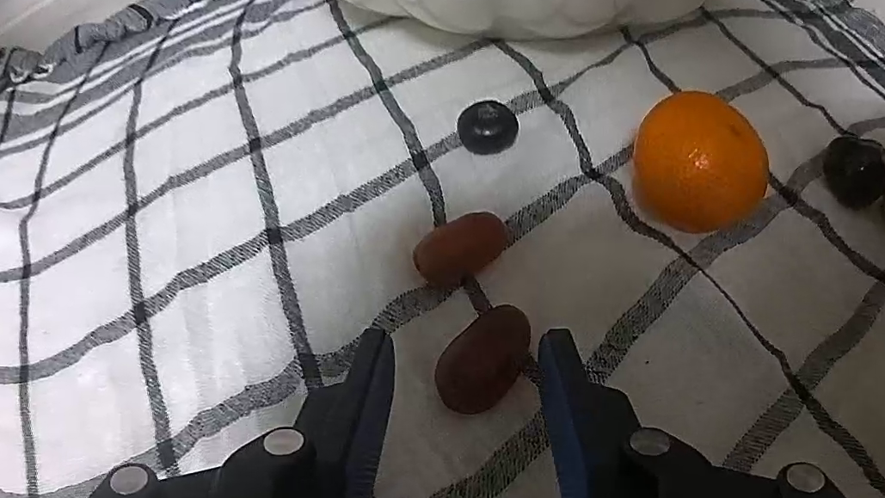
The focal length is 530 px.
### In the camera's image, would moving the orange fruit located at <697, 154> straight to the right head it toward the dark round fruit located at <488, 126>? Format: JSON
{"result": "no"}

### If someone claimed the orange fruit located at <697, 154> is smaller than the dark round fruit located at <488, 126>, would they be in error? Format: JSON
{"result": "yes"}

### If someone accidentally deleted half the image and the orange fruit located at <697, 154> vanished, which half went, left or right? Format: JSON
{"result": "right"}

### Suppose a gap were cut just big enough for the orange fruit located at <697, 154> to drop through. Could the dark round fruit located at <488, 126> be dropped through it? Format: JSON
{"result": "yes"}

